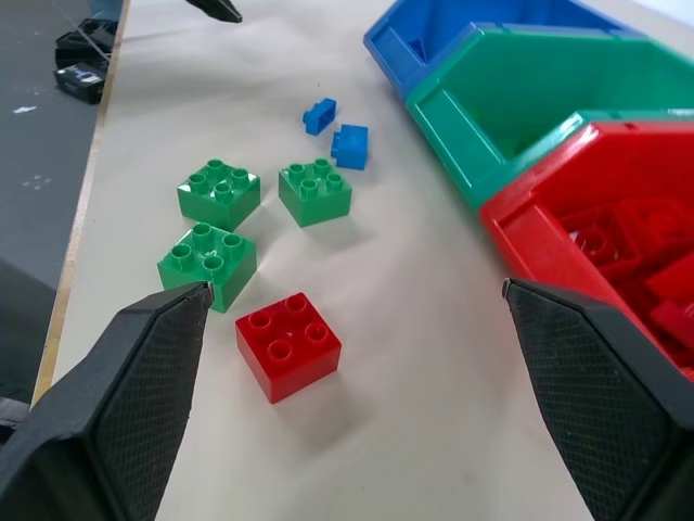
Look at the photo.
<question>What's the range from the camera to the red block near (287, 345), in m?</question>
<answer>Estimated at 0.165 meters.</answer>
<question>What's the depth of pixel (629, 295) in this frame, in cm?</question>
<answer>Depth: 19.4 centimeters.</answer>
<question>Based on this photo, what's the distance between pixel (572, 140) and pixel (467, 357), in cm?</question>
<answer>It's about 11.4 centimeters.</answer>
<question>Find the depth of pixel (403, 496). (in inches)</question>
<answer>Estimated at 5.9 inches.</answer>
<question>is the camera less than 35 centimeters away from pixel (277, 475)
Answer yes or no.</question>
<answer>Yes.</answer>
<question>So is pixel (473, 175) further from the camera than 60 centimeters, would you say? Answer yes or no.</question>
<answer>No.</answer>
